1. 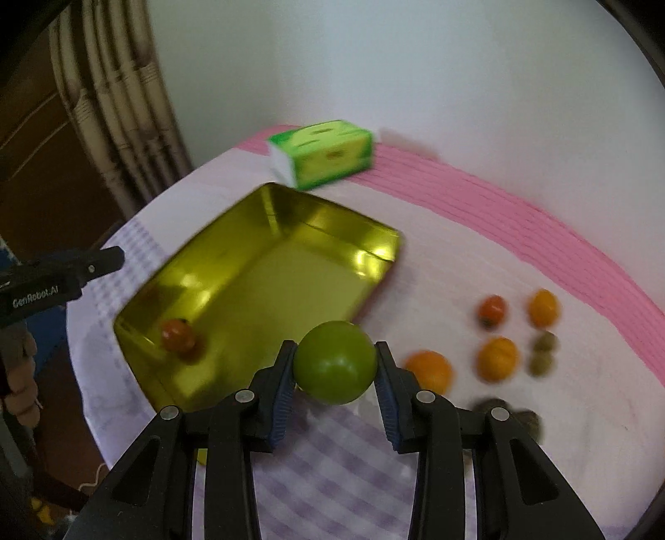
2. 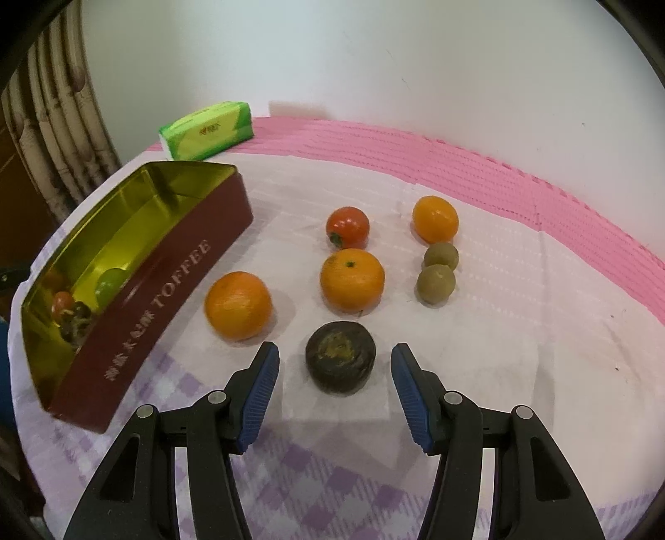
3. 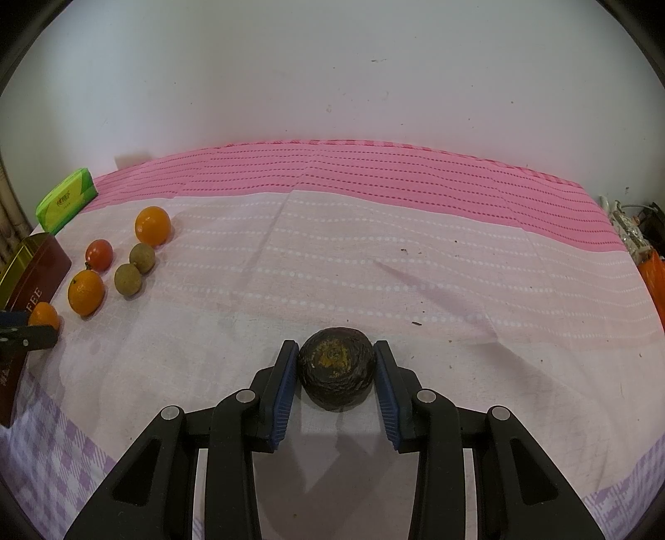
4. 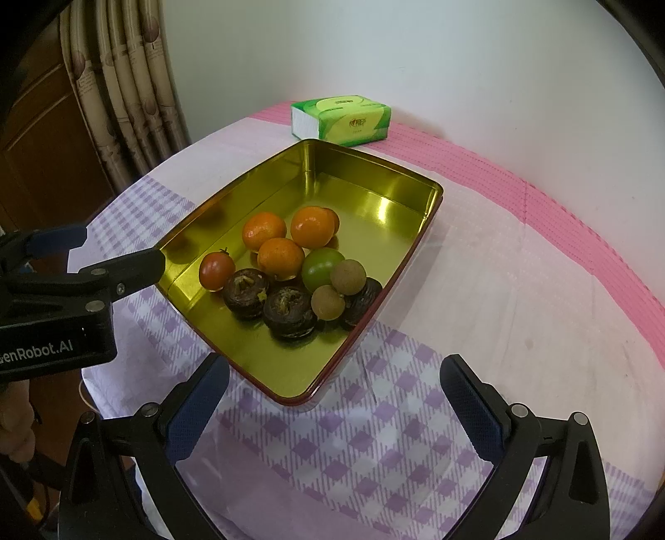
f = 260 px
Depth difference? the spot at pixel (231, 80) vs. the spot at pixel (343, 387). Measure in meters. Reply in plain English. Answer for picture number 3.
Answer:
The range offset of the spot at pixel (231, 80) beyond the spot at pixel (343, 387) is 0.153 m.
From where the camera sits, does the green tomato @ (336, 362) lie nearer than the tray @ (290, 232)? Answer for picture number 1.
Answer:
Yes.
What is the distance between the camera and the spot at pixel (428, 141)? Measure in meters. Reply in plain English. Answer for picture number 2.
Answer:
Along the camera's viewing axis, the spot at pixel (428, 141) is 0.304 m out.
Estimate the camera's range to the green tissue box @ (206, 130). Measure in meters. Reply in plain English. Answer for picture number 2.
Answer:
The green tissue box @ (206, 130) is at a depth of 0.277 m.
